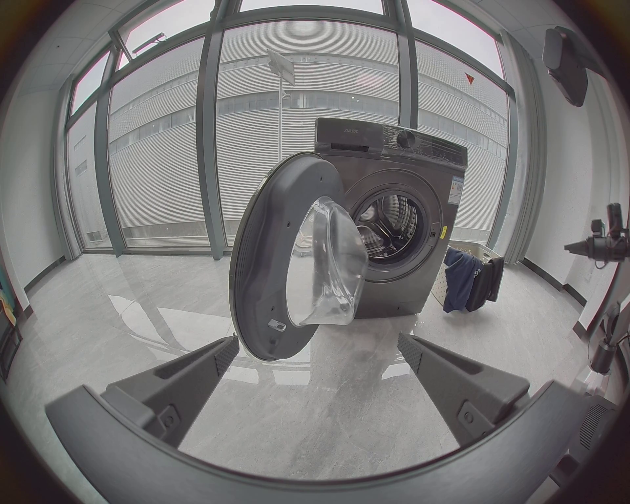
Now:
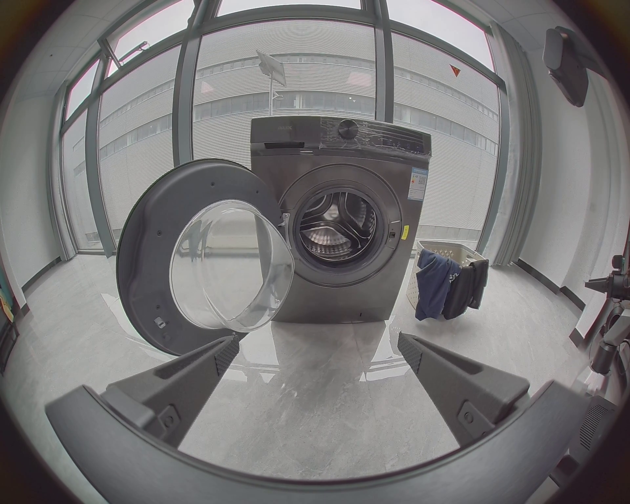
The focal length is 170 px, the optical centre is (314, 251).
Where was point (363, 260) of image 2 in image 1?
[405, 257]
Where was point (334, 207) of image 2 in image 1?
[371, 207]
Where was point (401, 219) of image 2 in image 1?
[441, 220]
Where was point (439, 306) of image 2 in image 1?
[465, 299]
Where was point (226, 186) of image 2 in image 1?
[326, 183]
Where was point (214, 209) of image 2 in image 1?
[318, 204]
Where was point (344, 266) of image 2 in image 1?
[385, 263]
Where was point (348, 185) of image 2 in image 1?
[401, 188]
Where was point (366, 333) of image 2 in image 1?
[403, 326]
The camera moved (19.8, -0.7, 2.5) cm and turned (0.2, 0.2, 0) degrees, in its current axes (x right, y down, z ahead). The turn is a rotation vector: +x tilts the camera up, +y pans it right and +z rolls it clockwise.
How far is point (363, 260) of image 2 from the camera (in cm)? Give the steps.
Same point in image 1: (405, 257)
Lens distortion: too large to triangulate
Depth by eye ≈ 63.8 cm
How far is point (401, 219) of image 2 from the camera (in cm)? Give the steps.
Same point in image 1: (441, 220)
Lens distortion: too large to triangulate
Depth by eye ≈ 56.2 cm
